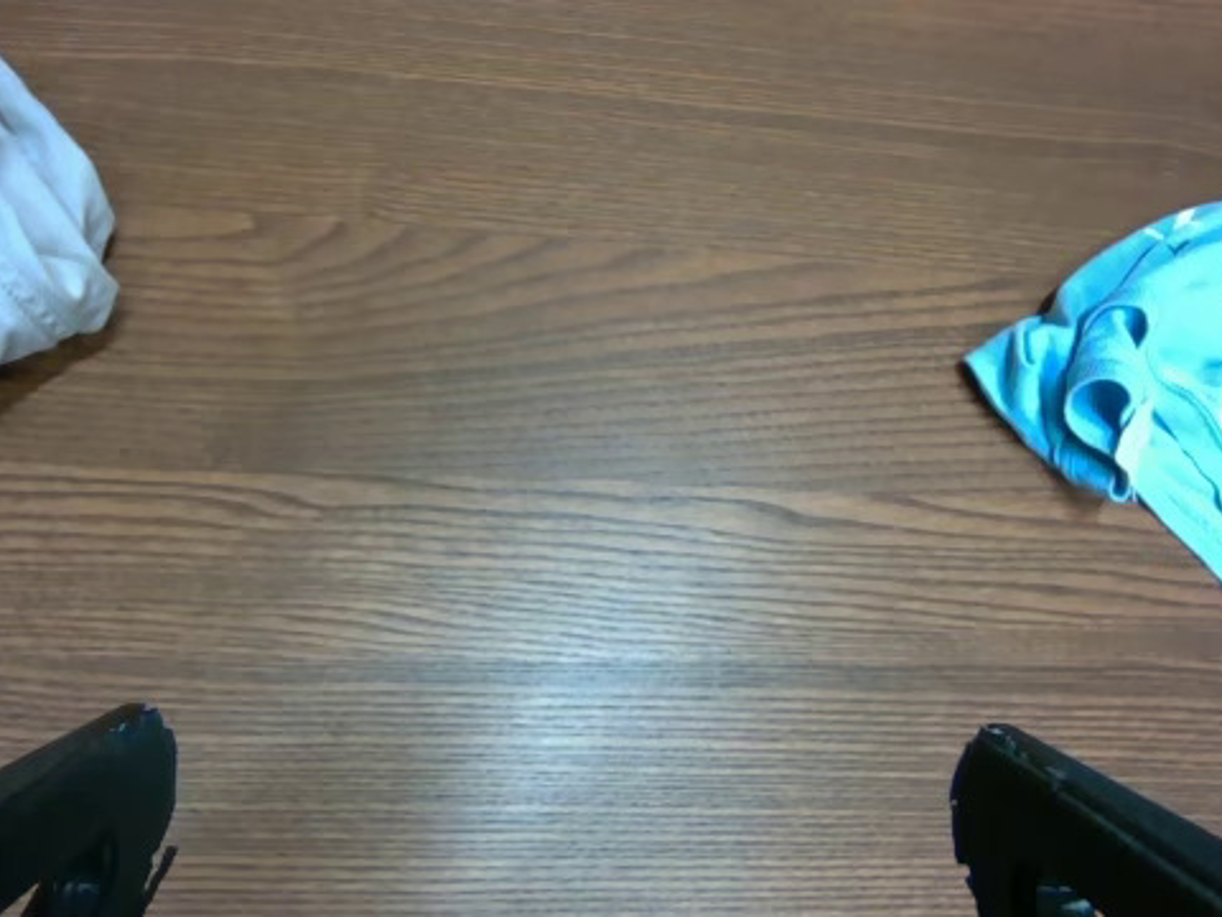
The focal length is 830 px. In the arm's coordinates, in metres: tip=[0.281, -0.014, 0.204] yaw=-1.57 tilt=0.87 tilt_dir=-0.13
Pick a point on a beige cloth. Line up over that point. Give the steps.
Beige cloth: pixel (3, 284)
Spot straight below the gripper: (471, 791)
Offset right in the picture ~ -0.167 m
Offset up in the picture ~ 0.155 m
Picture right, in the arm's axes = (cos(yaw), sin(yaw)) = (cos(-1.57), sin(-1.57)) = (0.001, -1.000)
Picture up, in the arm's axes = (-sin(yaw), cos(yaw)) = (1.000, 0.001)
Move = offset right * picture right + offset up * picture up = -0.167 * (0.001, -1.000) + 0.155 * (1.000, 0.001) = (0.155, 0.167) m
Goal = tip + move = (0.281, -0.014) + (0.155, 0.167) = (0.436, 0.153) m
Length of the move = sqrt(0.155**2 + 0.167**2) = 0.228 m
Already lined up (within 0.02 m)? 0.228 >= 0.02, so no
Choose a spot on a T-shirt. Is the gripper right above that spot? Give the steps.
T-shirt: pixel (1187, 383)
Spot straight below the gripper: (471, 791)
Offset right in the picture ~ 0.327 m
Offset up in the picture ~ 0.181 m
Picture right, in the arm's axes = (cos(yaw), sin(yaw)) = (cos(-1.57), sin(-1.57)) = (0.001, -1.000)
Picture up, in the arm's axes = (-sin(yaw), cos(yaw)) = (1.000, 0.001)
Move = offset right * picture right + offset up * picture up = 0.327 * (0.001, -1.000) + 0.181 * (1.000, 0.001) = (0.181, -0.327) m
Goal = tip + move = (0.281, -0.014) + (0.181, -0.327) = (0.462, -0.341) m
Length of the move = sqrt(0.181**2 + (-0.327)**2) = 0.374 m
Lined up (within 0.02 m)? 0.374 >= 0.02, so no
